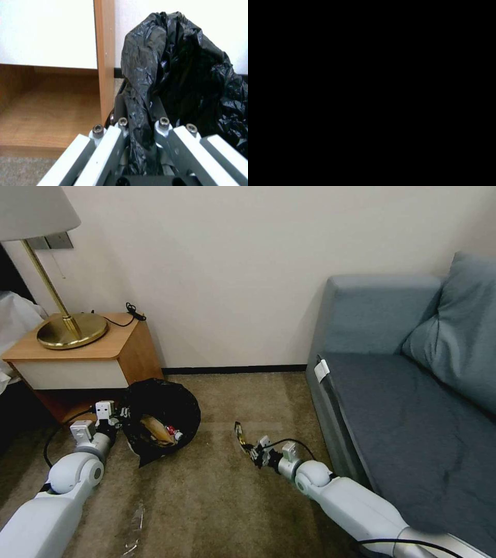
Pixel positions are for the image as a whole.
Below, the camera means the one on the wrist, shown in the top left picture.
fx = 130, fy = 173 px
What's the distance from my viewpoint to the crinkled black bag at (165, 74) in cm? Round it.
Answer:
15
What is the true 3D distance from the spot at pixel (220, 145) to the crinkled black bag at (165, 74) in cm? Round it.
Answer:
9
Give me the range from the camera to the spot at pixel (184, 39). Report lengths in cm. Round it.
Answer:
15
